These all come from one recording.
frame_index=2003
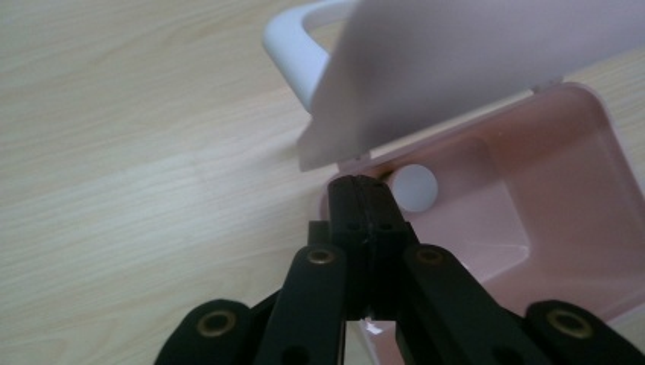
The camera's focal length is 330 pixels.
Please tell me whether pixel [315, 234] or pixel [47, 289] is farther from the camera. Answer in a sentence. Pixel [47, 289] lies farther out.
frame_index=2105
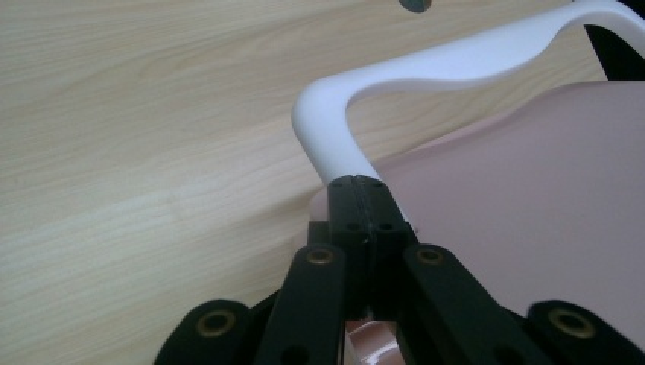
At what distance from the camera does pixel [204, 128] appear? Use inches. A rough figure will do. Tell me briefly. 12 inches from the camera.
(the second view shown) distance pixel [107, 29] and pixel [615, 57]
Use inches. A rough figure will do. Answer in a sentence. My estimate is 25 inches.
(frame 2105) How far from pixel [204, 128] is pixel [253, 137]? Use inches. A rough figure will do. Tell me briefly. ~2 inches
